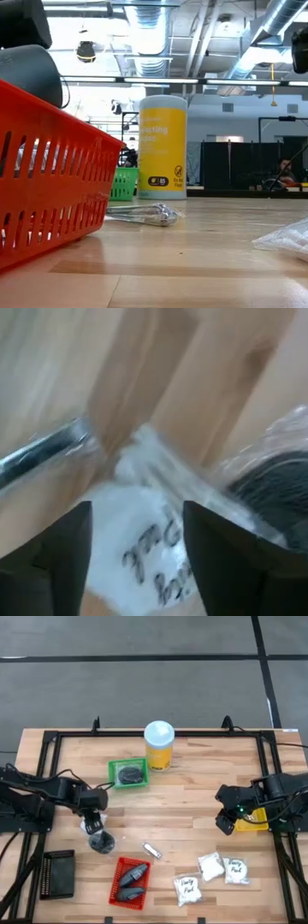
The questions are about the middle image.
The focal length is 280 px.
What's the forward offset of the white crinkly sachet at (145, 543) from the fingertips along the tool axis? 0.014 m
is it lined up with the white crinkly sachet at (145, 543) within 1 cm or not nope
